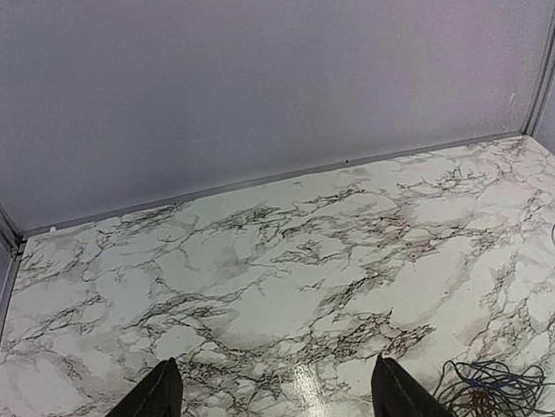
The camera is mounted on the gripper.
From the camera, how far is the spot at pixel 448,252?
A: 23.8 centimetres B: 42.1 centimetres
B
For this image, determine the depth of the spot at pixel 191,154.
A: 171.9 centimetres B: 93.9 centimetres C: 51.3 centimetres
C
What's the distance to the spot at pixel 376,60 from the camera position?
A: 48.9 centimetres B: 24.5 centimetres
A
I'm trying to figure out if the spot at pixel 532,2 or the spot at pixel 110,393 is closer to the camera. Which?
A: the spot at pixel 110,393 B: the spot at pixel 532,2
A
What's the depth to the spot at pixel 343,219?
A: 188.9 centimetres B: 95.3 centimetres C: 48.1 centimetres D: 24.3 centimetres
C
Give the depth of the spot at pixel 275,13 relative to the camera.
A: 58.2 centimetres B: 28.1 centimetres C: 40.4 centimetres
C
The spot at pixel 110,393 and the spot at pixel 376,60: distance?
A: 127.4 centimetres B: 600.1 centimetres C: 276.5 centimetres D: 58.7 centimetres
D
